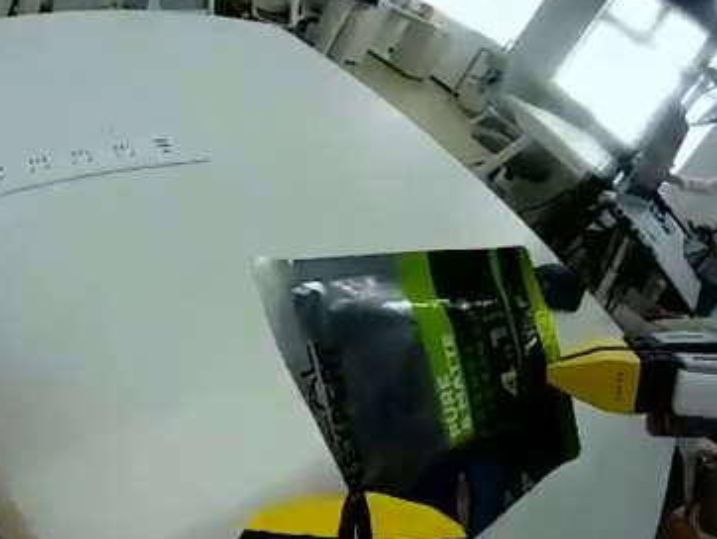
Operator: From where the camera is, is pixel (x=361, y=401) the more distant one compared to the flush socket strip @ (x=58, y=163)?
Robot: no
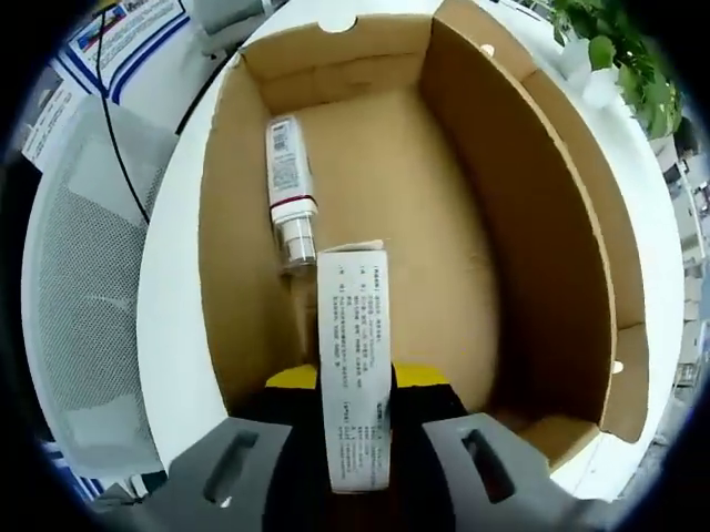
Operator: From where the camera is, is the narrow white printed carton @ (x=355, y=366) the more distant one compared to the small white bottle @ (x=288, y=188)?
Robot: no
